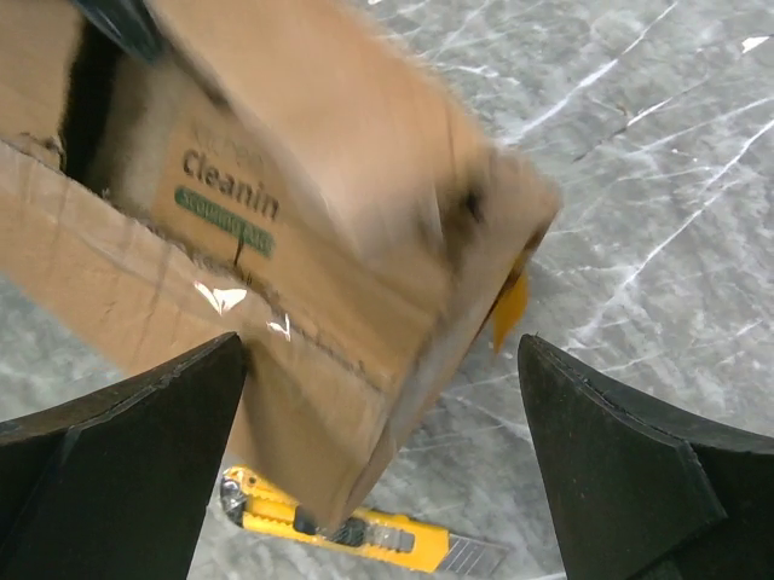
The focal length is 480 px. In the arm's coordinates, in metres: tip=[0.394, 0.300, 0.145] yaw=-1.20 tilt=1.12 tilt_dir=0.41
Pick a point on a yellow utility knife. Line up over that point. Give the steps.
Yellow utility knife: at (399, 540)
Spot straight below the gripper: (379, 346)
Offset right in the image ≈ -0.003 m
Offset up in the image ≈ -0.089 m
Image right, in the arm's axes = (cos(yaw), sin(yaw)) = (cos(-1.20), sin(-1.20)) = (0.362, -0.932)
Image up, in the arm's axes = (-sin(yaw), cos(yaw)) = (0.932, 0.362)
Move = offset right · image right + offset up · image up = -0.003 · (0.362, -0.932) + (-0.089) · (0.932, 0.362) = (-0.084, -0.029) m
New position = tip + move = (0.394, 0.300) + (-0.084, -0.029) = (0.310, 0.271) m
Distance to move = √((-0.084)² + (-0.029)²) = 0.089 m
Already lined up (within 0.02 m)? 0.089 ≥ 0.02, so no
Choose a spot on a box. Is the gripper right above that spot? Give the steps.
Box: at (41, 29)
Spot straight below the gripper: (379, 346)
Offset right in the image ≈ -0.110 m
Offset up in the image ≈ 0.101 m
Image right, in the arm's axes = (cos(yaw), sin(yaw)) = (cos(-1.20), sin(-1.20)) = (0.362, -0.932)
Image up, in the arm's axes = (-sin(yaw), cos(yaw)) = (0.932, 0.362)
Move = offset right · image right + offset up · image up = -0.110 · (0.362, -0.932) + 0.101 · (0.932, 0.362) = (0.054, 0.139) m
New position = tip + move = (0.394, 0.300) + (0.054, 0.139) = (0.448, 0.439) m
Distance to move = √(0.054² + 0.139²) = 0.149 m
Lined up (within 0.02 m)? 0.149 ≥ 0.02, so no
